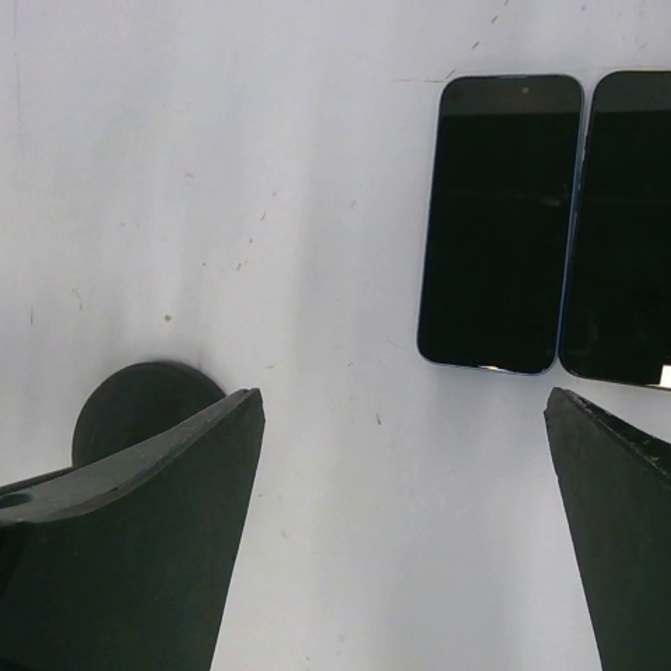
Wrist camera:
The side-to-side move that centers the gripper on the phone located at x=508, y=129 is 5.1 centimeters to the right.
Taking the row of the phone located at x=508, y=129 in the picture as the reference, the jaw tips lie below it.
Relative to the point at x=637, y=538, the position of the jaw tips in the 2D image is higher.
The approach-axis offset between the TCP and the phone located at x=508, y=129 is 17.1 centimeters.
